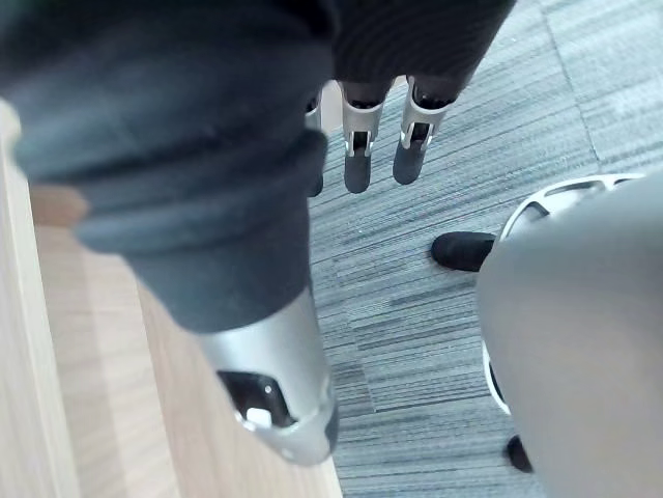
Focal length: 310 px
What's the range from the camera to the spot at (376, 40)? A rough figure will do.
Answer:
around 6 cm
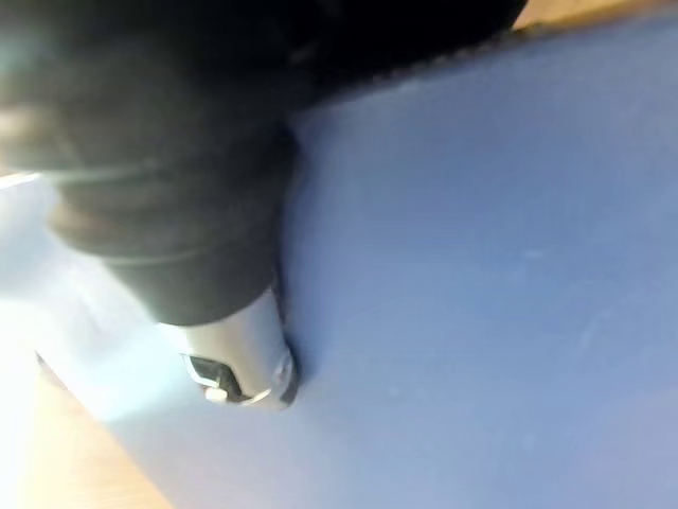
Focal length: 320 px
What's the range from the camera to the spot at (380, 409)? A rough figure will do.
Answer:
around 12 cm
